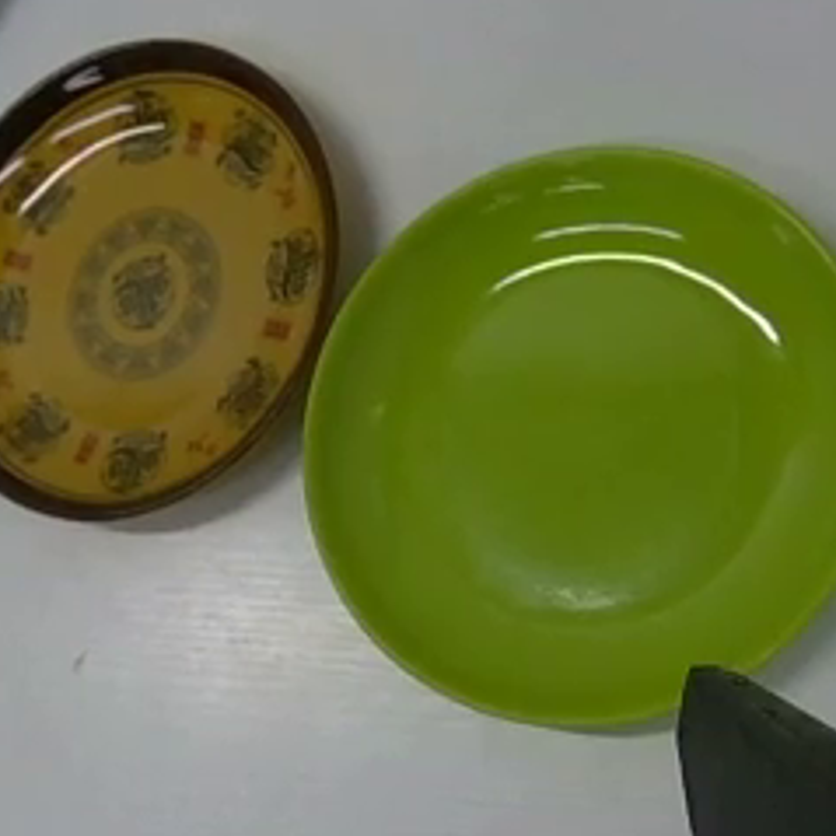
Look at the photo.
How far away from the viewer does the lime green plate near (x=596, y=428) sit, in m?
The depth is 0.36 m.

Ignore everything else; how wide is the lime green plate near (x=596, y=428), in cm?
I'd say 15 cm.

